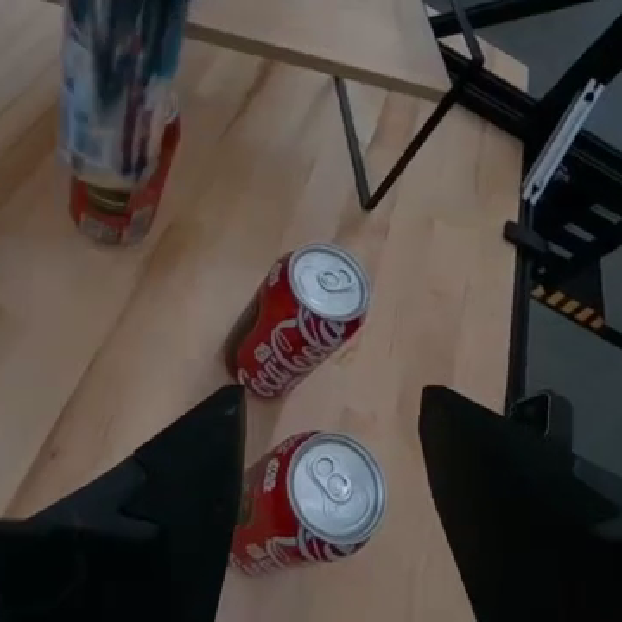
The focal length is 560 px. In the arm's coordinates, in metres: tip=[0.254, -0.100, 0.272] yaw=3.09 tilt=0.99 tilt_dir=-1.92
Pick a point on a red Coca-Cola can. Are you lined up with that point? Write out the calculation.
Red Coca-Cola can: pixel (303, 317)
Where the gripper would land, going straight down: (109, 586)
Error right in the picture ≈ 0.068 m
Error up in the picture ≈ 0.132 m
Picture right, in the arm's axes = (cos(yaw), sin(yaw)) = (cos(3.09), sin(3.09)) = (-0.999, 0.052)
Picture up, in the arm's axes = (-sin(yaw), cos(yaw)) = (-0.052, -0.999)
Move = error right × picture right + error up × picture up = 0.068 × (-0.999, 0.052) + 0.132 × (-0.052, -0.999) = (-0.075, -0.128) m
New position = tip + move = (0.254, -0.100) + (-0.075, -0.128) = (0.179, -0.228) m
Distance to move = √((-0.075)² + (-0.128)²) = 0.148 m
Lined up (within 0.02 m)? 0.148 ≥ 0.02, so no
